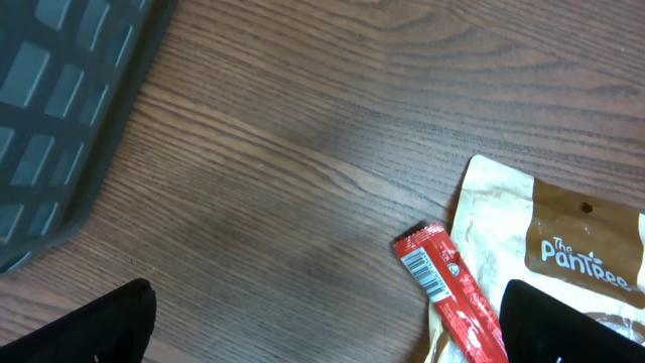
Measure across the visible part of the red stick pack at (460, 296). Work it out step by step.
Actual span ≈ 2.8 cm
Opposite edges: (437, 310), (477, 286)
Span in pixels = √((477 - 437)² + (310 - 286)²) = 47 px
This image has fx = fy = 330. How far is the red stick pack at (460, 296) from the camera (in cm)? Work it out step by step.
Depth = focal length × actual span / span in pixels = 330 × 2.8 / 47 = 19.7 cm
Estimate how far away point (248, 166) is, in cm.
22.6
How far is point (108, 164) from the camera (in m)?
0.23
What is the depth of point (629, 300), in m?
0.19
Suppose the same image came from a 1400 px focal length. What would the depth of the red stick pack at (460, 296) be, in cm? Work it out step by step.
Depth = focal length × actual span / span in pixels = 1400 × 2.8 / 47 = 83.4 cm
